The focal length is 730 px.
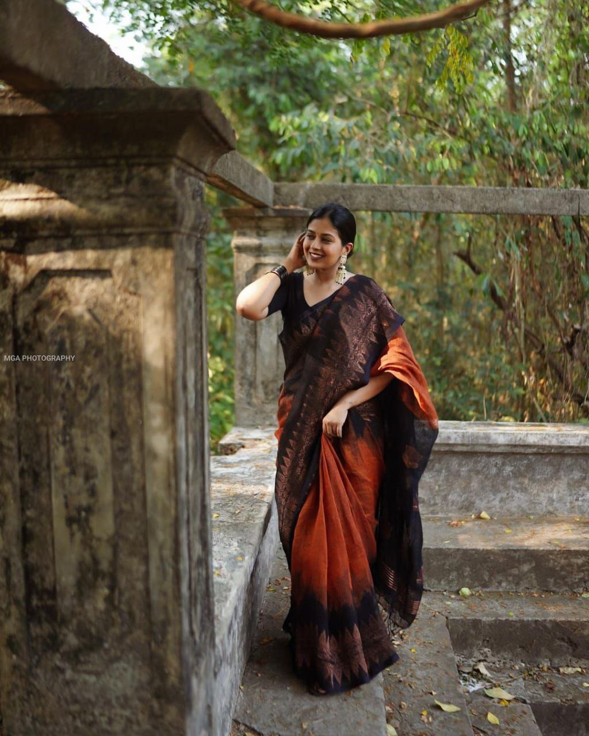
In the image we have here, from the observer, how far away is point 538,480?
173 inches

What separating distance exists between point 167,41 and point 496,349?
4.00 metres

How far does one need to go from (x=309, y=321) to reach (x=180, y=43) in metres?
4.57

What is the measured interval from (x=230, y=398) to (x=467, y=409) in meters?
2.48

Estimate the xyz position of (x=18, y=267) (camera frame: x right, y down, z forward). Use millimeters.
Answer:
(-605, -220, 1603)

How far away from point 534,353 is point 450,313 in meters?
1.26

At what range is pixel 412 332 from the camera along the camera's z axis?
723 centimetres

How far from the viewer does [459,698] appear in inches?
103

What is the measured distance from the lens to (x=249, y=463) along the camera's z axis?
401cm

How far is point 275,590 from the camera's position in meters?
3.25

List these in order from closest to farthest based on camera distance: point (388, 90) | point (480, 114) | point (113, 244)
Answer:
1. point (113, 244)
2. point (480, 114)
3. point (388, 90)

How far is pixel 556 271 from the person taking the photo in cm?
554

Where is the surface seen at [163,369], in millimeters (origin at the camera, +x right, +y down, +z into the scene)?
(-286, 3, 1587)

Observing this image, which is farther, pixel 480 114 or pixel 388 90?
pixel 388 90

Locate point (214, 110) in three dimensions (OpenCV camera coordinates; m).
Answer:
(-0.17, -0.53, 1.52)

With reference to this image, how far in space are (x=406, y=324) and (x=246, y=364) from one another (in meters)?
2.74

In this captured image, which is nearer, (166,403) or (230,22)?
(166,403)

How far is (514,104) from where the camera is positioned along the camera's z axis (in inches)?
238

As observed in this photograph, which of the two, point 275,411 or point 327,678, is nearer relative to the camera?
point 327,678

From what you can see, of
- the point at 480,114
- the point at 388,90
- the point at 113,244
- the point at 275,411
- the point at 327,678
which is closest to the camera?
the point at 113,244

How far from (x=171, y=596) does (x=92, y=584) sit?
0.19 metres

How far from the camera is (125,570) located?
1.67 metres

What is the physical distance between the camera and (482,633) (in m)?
3.46
